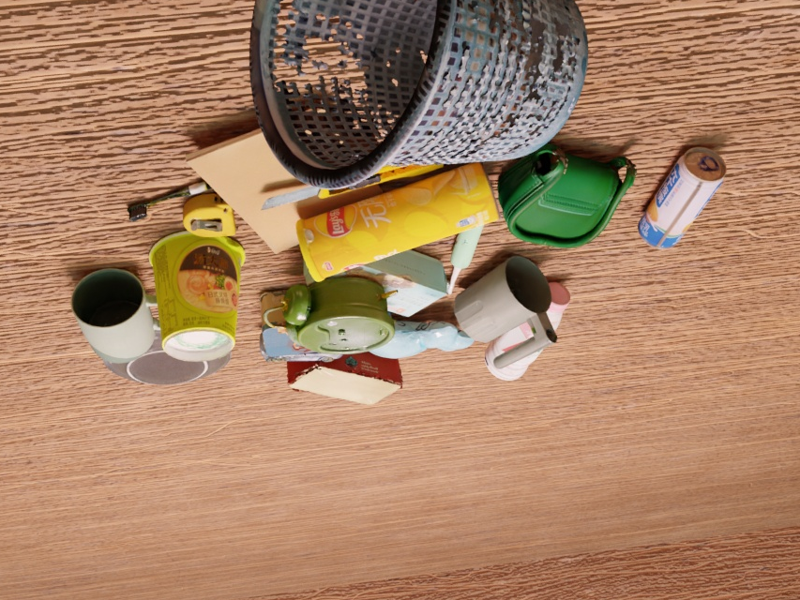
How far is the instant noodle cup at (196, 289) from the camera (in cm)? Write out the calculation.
Opposite edges: (196, 235), (196, 362)
Actual span across the line of sight ≈ 14.6 cm
Span in pixels = 362 - 235 = 127 px
Focal length ≈ 860 px
Distance = focal length * actual span / span in pixels = 860 * 14.6 / 127 = 98.9 cm
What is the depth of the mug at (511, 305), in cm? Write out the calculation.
Opposite edges: (461, 331), (542, 273)
Actual span across the line of sight ≈ 13.1 cm
Span in pixels = sqrt((542 - 461)^2 + (331 - 273)^2) = 100 px
Distance = focal length * actual span / span in pixels = 860 * 13.1 / 100 = 112.7 cm
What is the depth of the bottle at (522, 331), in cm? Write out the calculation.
Opposite edges: (570, 292), (491, 373)
Actual span across the line of sight ≈ 16.4 cm
Span in pixels = sqrt((570 - 491)^2 + (373 - 292)^2) = 113 px
Distance = focal length * actual span / span in pixels = 860 * 16.4 / 113 = 124.8 cm
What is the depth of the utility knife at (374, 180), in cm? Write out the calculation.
Opposite edges: (261, 208), (440, 164)
Actual span across the line of sight ≈ 19.1 cm
Span in pixels = sqrt((440 - 261)^2 + (208 - 164)^2) = 184 px
Distance = focal length * actual span / span in pixels = 860 * 19.1 / 184 = 89.3 cm
